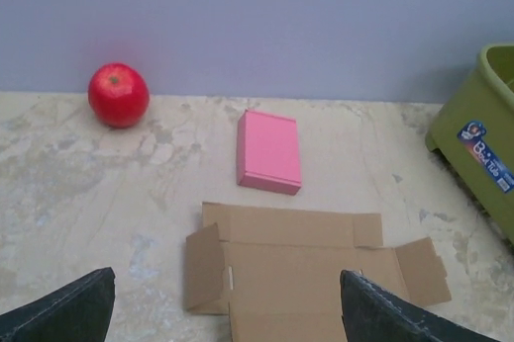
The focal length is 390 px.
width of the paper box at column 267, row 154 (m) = 0.088
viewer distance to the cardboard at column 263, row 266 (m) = 0.470
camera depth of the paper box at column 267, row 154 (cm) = 53.5
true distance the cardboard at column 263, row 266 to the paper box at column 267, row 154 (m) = 0.160
